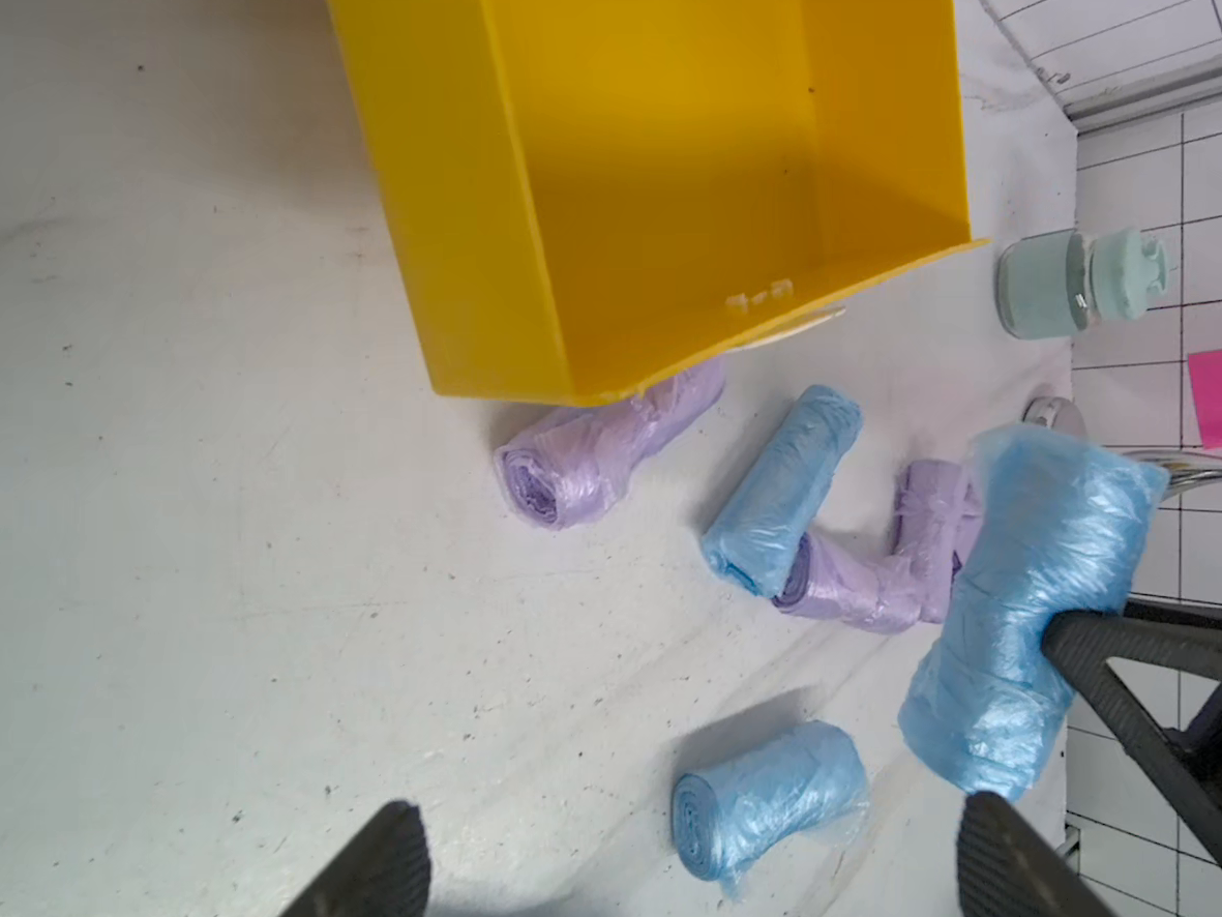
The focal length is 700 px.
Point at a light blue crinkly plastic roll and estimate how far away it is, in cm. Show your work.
Location: (1073, 500)
Endpoints: (958, 786), (1079, 440)
Apparent size = √((1079 − 958)² + (786 − 440)²) = 367 px
Physical size ≈ 10.7 cm
Depth = focal length × physical size ÷ apparent size = 700 × 10.7 ÷ 367 = 20.4 cm
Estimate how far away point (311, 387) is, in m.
0.214
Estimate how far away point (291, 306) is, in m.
0.210
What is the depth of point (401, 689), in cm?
23.3
